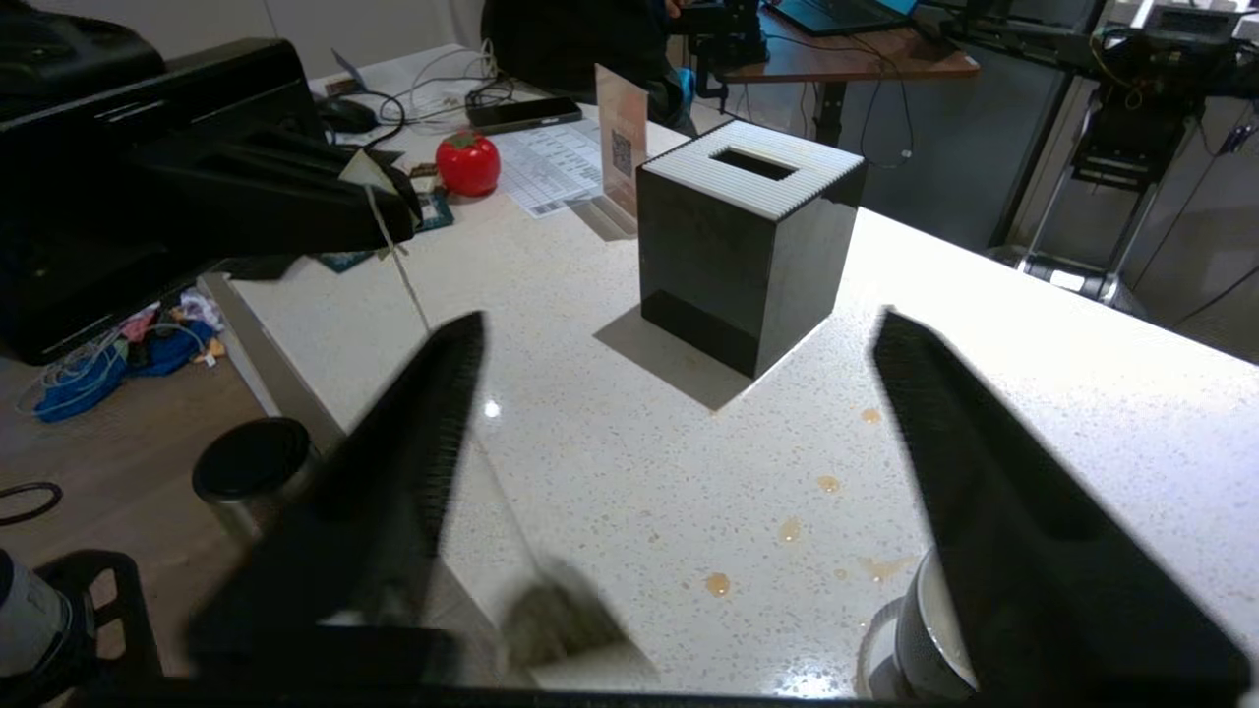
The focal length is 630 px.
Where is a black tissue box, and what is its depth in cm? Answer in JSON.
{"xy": [747, 237], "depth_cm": 46.9}
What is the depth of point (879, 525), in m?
0.43
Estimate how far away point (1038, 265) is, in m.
1.40
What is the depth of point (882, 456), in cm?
48.0
